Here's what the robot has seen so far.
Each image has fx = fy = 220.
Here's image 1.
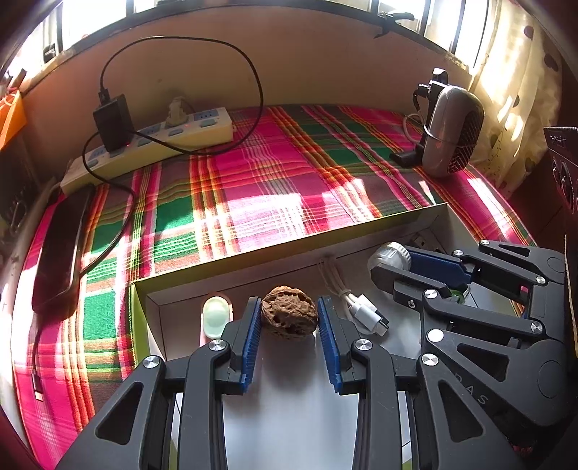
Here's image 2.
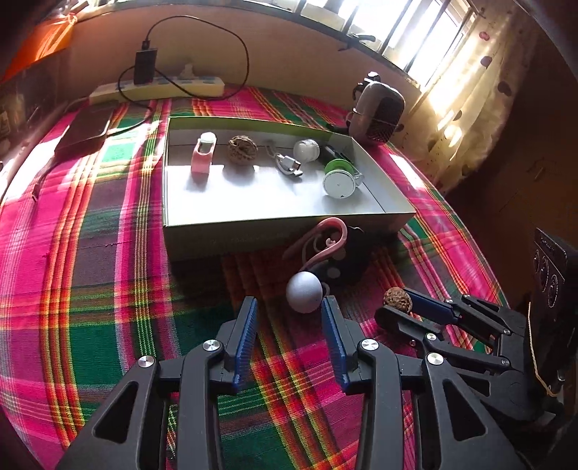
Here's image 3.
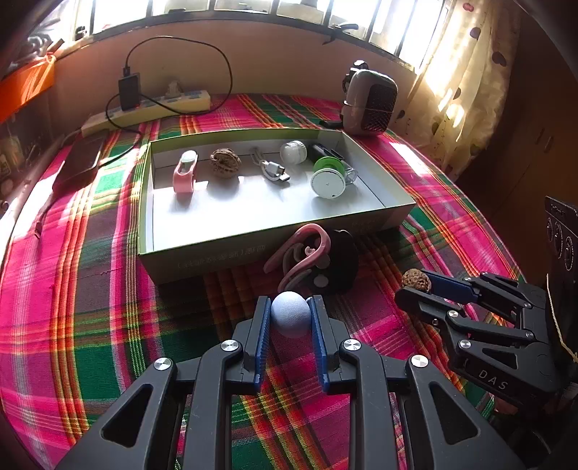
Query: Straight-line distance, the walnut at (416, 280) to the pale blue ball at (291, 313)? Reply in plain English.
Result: 10.0 cm
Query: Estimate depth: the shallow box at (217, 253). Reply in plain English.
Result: 13.3 cm, roughly.
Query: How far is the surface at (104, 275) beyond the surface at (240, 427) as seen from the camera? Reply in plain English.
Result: Close to 3.4 cm.
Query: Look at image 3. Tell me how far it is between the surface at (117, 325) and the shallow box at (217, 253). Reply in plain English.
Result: About 8.8 cm, straight-line.
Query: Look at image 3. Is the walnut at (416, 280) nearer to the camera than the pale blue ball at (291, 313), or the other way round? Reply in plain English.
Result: The pale blue ball is nearer the lens.
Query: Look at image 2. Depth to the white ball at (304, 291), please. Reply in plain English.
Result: Depth: 13.1 cm.
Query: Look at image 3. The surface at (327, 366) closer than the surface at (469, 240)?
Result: Yes
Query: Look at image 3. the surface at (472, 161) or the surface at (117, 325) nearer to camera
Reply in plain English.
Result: The surface at (117, 325) is closer to the camera.
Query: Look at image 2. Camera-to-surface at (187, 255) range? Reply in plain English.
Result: Roughly 13.1 cm from the viewpoint.
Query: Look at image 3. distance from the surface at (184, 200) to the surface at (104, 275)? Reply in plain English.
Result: About 9.7 cm apart.
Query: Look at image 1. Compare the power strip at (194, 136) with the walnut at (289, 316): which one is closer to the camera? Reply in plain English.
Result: I'd say the walnut.
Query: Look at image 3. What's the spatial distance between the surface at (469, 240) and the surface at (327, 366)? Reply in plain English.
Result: About 31.5 cm.
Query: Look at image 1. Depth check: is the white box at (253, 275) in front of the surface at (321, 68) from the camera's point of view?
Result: Yes
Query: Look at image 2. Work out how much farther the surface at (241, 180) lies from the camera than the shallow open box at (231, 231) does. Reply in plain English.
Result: The surface at (241, 180) sits 7.1 cm further back.
